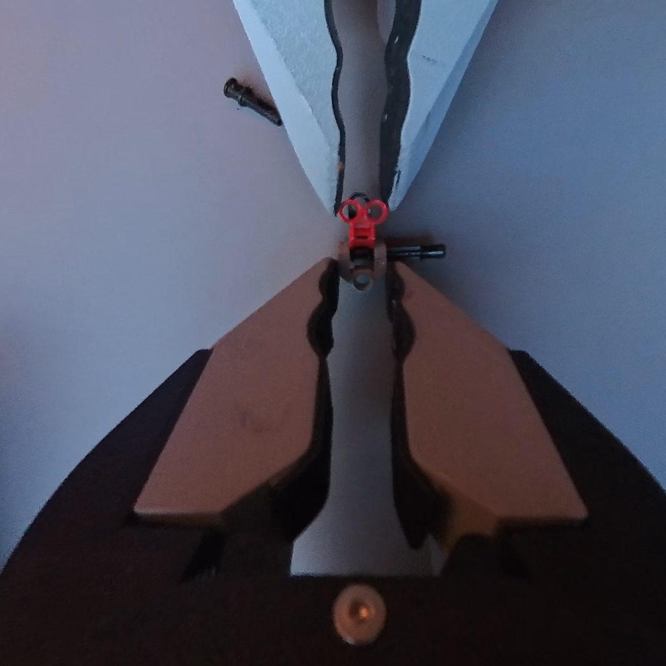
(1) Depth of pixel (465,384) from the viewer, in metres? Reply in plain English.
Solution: The estimated depth of pixel (465,384) from the camera is 0.085 metres.
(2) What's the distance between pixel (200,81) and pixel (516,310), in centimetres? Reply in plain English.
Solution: A string stretched from pixel (200,81) to pixel (516,310) would measure 14.9 centimetres.
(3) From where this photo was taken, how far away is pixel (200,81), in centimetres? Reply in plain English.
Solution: The range from the camera to pixel (200,81) is 16.9 centimetres.
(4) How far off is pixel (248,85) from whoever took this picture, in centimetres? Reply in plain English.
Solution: The distance between the lens and pixel (248,85) is 16.7 centimetres.
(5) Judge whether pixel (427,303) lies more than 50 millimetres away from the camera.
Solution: Yes.
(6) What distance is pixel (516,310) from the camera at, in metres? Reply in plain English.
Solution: From the viewpoint of this photo, pixel (516,310) is 0.150 metres away.
